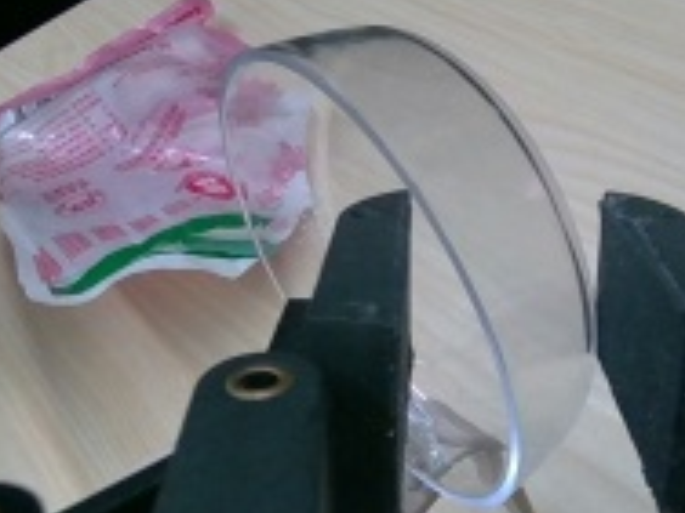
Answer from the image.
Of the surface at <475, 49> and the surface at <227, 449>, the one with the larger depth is the surface at <475, 49>.
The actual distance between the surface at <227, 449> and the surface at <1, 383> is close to 30.5 centimetres.
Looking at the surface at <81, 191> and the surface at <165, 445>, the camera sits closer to the surface at <165, 445>.
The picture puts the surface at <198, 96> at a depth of 35.5 centimetres.
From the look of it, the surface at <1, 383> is 33.8 centimetres from the camera.
